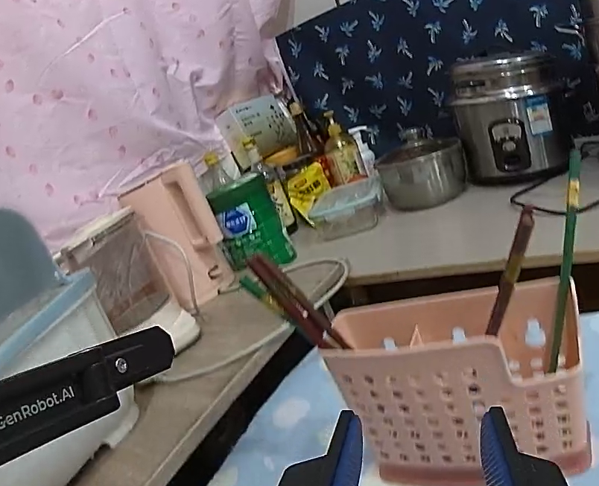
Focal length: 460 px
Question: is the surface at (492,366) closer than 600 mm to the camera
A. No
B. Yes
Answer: B. Yes

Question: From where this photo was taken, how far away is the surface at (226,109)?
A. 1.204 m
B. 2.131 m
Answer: A. 1.204 m

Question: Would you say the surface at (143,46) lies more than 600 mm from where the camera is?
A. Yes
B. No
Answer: A. Yes

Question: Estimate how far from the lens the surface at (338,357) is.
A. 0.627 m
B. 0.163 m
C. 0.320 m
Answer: C. 0.320 m

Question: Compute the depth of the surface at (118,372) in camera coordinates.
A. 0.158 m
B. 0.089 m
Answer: A. 0.158 m

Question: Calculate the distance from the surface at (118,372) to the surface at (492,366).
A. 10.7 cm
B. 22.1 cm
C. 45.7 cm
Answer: B. 22.1 cm

